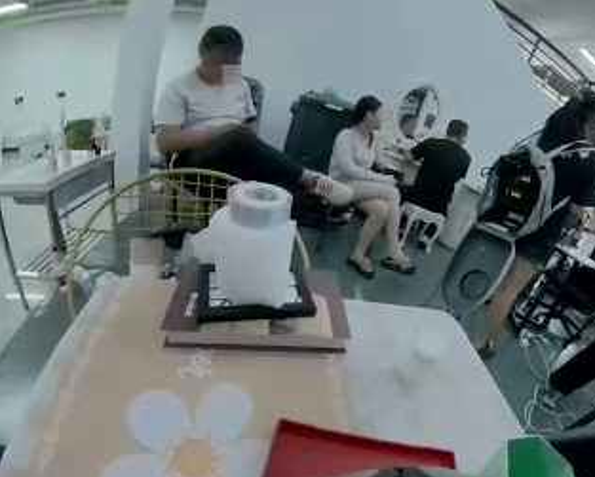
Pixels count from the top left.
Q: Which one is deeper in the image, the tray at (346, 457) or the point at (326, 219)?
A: The point at (326, 219).
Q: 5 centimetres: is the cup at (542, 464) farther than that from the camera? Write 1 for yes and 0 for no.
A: 1
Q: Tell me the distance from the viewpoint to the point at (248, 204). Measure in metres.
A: 0.33 metres.
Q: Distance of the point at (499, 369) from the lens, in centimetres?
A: 123 centimetres.
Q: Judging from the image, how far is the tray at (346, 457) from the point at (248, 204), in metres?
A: 0.28 metres.
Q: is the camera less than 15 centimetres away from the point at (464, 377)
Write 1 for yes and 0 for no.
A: 0
